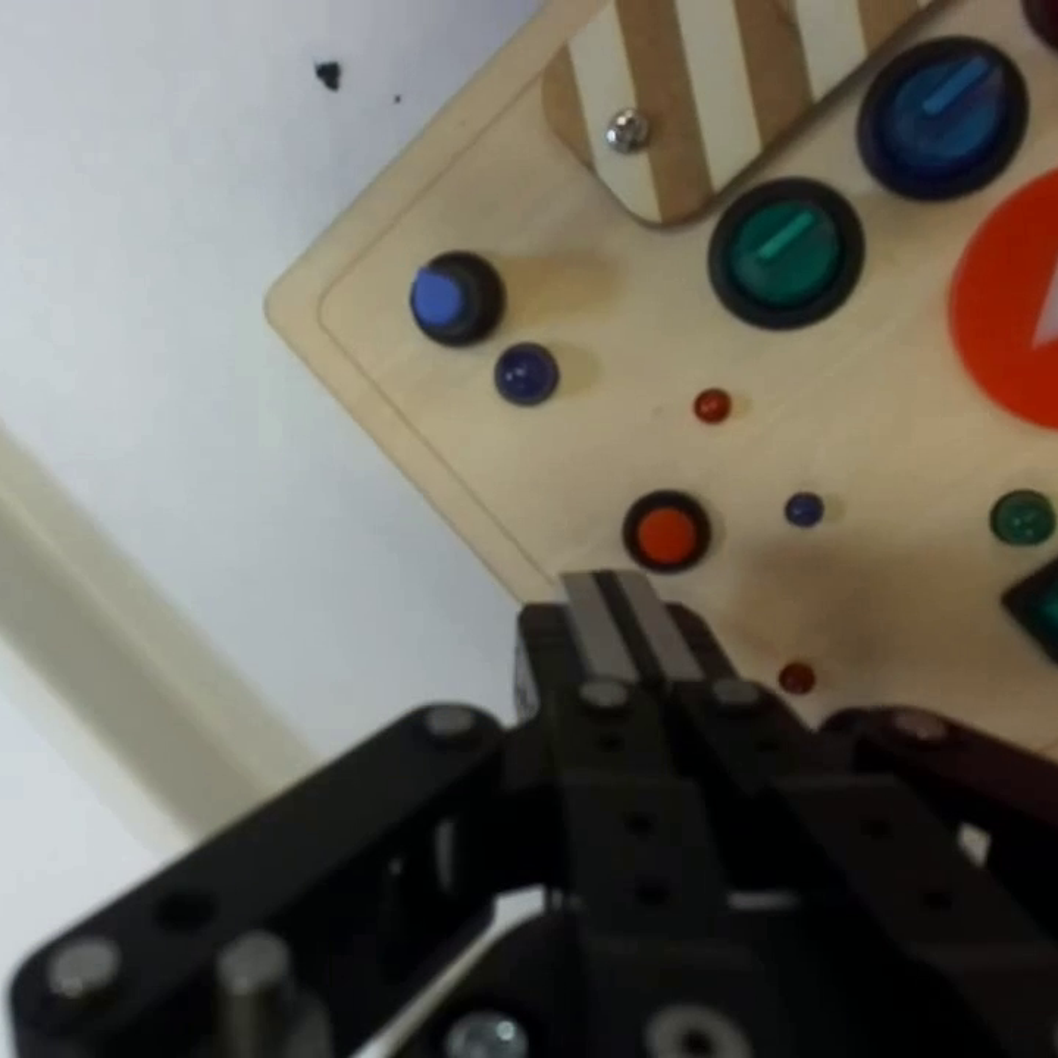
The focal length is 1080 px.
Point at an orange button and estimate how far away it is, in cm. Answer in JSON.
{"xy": [666, 532], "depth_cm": 18.0}
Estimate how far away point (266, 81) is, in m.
0.21
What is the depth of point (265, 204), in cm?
21.9
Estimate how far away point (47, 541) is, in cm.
25.2
